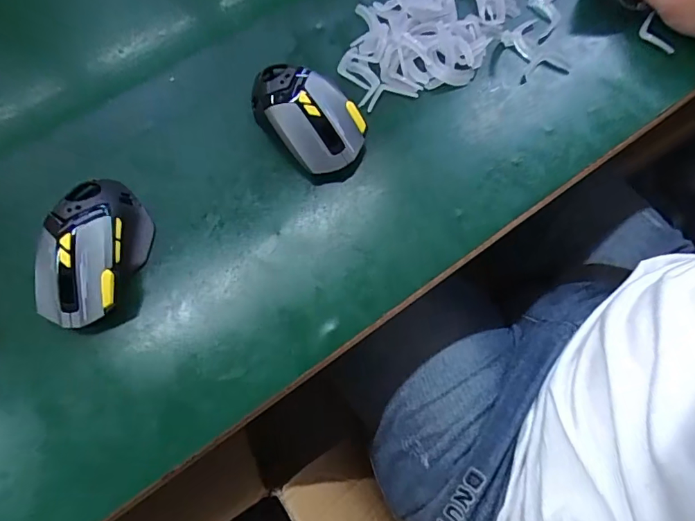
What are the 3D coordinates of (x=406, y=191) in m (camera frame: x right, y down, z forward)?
(0.050, -0.058, 0.396)

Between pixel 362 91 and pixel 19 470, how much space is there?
0.385 m

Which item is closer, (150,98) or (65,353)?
(65,353)

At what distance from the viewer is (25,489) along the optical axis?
0.315m

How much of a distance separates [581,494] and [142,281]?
354 millimetres

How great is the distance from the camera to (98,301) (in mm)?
334

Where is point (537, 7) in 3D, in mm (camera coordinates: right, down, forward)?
(179, -238, 440)

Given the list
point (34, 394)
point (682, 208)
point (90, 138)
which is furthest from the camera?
point (682, 208)

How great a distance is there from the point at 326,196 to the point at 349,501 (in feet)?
1.009

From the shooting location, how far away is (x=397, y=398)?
441mm

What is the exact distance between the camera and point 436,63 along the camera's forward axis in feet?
1.367

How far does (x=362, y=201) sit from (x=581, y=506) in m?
0.275

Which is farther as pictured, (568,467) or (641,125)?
(641,125)

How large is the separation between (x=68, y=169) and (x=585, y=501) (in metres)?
0.474

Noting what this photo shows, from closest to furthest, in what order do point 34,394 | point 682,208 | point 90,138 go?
point 34,394 → point 90,138 → point 682,208

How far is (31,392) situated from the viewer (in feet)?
1.096

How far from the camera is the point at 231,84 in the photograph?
0.439m

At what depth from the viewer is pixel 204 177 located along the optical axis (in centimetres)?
39.8

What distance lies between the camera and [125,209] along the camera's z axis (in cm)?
36.1

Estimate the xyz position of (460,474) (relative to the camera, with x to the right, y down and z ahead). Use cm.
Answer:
(10.1, 19.2, 41.9)

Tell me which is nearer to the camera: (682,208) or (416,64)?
(416,64)

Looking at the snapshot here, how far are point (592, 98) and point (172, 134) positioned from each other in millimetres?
373

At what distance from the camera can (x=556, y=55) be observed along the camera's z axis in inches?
16.75
